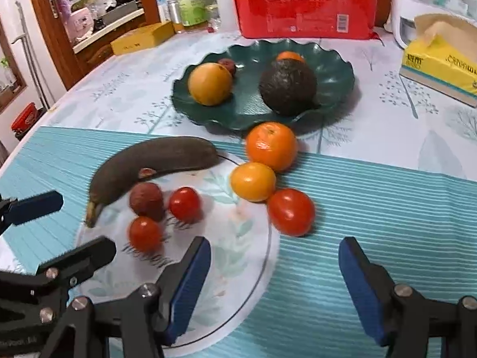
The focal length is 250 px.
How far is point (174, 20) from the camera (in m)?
0.574
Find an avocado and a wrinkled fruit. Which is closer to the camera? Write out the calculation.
Avocado: at (288, 86), depth: about 23.1 cm
Wrinkled fruit: at (252, 179), depth: about 18.6 cm
Comparison: 18.6 < 23.1
Closer: wrinkled fruit
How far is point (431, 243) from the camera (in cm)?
16.2
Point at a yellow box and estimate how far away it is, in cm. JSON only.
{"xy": [148, 36], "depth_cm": 52.2}
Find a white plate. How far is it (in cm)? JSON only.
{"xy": [243, 238], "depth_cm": 18.3}
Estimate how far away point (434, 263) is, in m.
0.151
